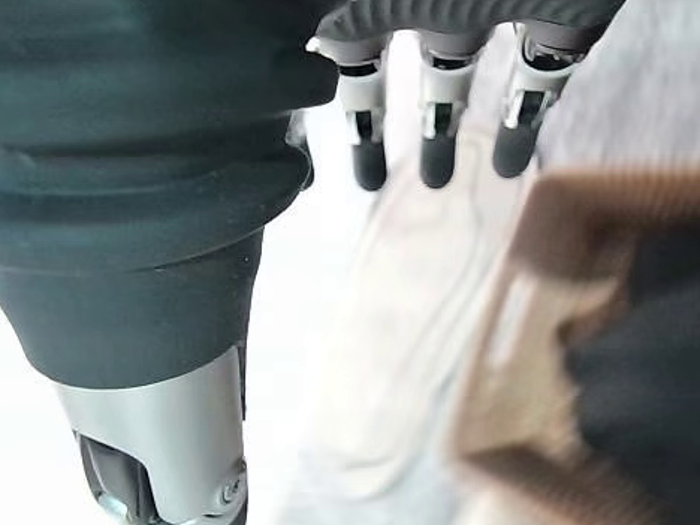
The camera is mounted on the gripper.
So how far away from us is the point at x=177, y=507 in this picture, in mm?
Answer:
65 mm
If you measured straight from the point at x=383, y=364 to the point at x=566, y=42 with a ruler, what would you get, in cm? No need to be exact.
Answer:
79 cm
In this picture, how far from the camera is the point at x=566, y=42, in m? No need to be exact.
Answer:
0.12 m
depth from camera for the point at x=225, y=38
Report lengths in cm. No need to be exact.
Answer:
5 cm
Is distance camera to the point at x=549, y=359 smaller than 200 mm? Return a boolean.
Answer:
false
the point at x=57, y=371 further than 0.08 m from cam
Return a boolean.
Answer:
false
